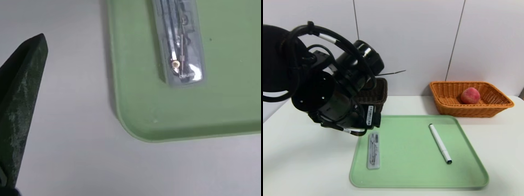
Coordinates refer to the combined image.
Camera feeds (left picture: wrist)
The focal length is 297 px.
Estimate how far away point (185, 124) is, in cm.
27.2
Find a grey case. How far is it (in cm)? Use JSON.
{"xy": [175, 11], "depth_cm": 24.8}
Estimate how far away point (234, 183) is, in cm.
28.2
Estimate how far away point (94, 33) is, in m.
0.260
